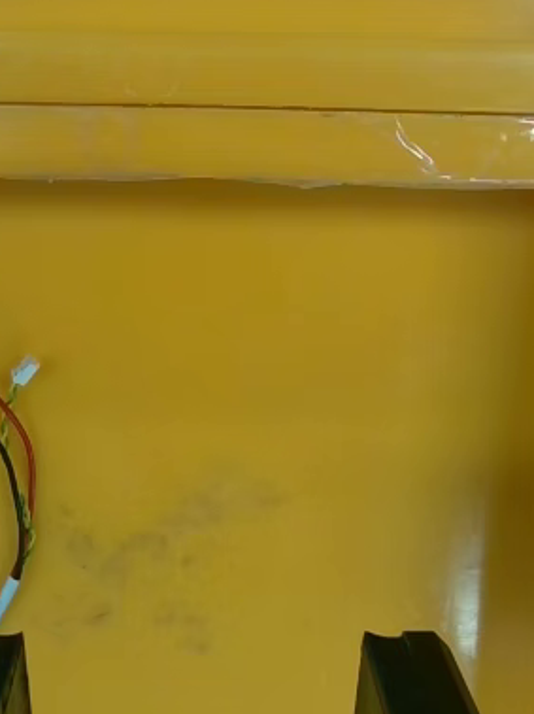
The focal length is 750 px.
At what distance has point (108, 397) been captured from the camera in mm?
244

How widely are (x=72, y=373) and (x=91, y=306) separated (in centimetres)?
2.3

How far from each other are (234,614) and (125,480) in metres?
0.07

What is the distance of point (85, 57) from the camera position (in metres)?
0.15

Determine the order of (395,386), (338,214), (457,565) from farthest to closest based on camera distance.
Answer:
(457,565)
(395,386)
(338,214)

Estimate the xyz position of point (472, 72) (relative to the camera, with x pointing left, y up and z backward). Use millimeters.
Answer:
(-44, 61, -159)

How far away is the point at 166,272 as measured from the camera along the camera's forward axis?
23.2 centimetres

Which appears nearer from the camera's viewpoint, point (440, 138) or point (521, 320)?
point (440, 138)

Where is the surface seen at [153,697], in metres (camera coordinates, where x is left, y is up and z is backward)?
(0.042, -0.126, -0.284)

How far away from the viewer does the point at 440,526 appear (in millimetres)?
270

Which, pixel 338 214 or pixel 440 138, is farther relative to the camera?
pixel 338 214

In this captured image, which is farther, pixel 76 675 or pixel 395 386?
pixel 76 675

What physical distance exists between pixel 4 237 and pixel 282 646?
0.576ft

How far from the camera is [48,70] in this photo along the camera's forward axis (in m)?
0.15

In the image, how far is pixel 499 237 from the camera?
0.783 feet

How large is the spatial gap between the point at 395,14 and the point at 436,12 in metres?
0.01

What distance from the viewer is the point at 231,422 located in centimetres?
25.0

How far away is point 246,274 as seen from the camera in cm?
23.5

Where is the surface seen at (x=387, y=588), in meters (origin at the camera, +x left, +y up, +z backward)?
(-0.042, -0.081, -0.277)

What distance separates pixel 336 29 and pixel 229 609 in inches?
7.80

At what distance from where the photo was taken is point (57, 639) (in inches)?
10.70

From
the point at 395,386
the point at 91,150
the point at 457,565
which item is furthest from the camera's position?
the point at 457,565
